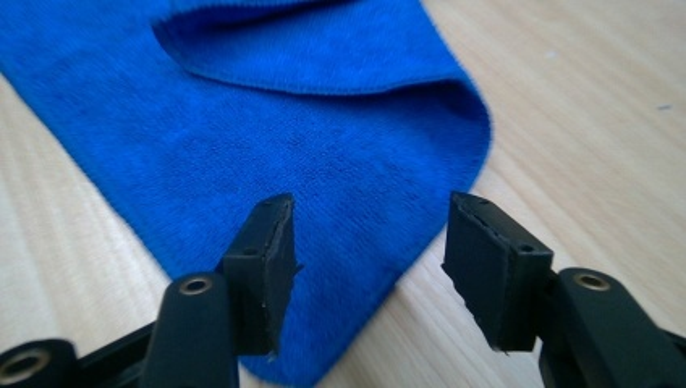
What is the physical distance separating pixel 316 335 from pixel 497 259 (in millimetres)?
68

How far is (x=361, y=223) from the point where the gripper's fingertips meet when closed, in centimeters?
2.3

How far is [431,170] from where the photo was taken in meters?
0.15

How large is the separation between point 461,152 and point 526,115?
42mm

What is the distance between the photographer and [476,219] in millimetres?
83

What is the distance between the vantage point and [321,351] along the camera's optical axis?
115 millimetres

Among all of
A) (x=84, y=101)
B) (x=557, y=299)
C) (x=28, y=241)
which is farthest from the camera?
(x=84, y=101)

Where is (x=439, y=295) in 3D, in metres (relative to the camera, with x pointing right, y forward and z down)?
(0.035, 0.126, 0.036)

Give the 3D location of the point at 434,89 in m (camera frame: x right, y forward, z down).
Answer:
(0.044, 0.165, -0.050)

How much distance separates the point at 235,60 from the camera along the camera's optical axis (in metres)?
0.17

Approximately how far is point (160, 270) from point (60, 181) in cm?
5.5

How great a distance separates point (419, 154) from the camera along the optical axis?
0.493 feet

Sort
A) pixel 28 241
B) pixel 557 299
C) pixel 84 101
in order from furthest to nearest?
pixel 84 101, pixel 28 241, pixel 557 299

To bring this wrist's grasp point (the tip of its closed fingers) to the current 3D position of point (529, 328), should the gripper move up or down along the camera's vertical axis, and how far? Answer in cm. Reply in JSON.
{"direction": "down", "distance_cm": 2.0}

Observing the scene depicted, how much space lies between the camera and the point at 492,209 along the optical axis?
0.09 meters

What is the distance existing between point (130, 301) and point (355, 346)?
0.08 m

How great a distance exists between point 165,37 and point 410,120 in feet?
0.39

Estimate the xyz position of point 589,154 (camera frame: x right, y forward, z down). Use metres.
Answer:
(0.113, 0.159, -0.019)

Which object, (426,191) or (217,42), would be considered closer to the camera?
(426,191)

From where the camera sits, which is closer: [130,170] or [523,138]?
[130,170]

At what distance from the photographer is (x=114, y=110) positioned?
0.15 meters

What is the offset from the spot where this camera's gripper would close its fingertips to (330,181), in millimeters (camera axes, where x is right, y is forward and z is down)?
(-13, 30, -14)

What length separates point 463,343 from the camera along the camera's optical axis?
4.71 inches

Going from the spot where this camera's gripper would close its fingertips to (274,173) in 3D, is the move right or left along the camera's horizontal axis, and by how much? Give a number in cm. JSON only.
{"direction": "left", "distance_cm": 3.6}

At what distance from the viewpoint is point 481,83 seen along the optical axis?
0.17m

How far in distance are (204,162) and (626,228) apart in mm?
175

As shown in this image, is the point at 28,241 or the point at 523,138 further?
the point at 523,138
